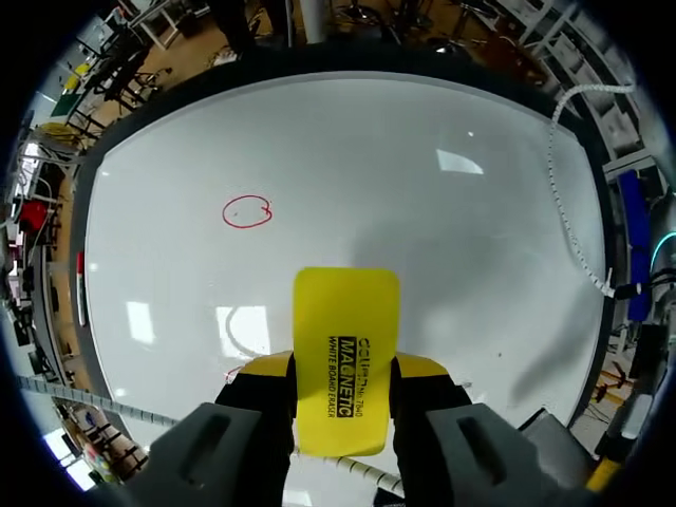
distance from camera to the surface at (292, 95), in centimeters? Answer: Its depth is about 18.1 centimeters.
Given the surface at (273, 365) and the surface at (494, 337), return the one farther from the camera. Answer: The surface at (494, 337), it's more distant.
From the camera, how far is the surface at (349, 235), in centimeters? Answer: About 17.5 centimeters.
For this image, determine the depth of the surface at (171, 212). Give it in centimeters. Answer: Around 17.9 centimeters.
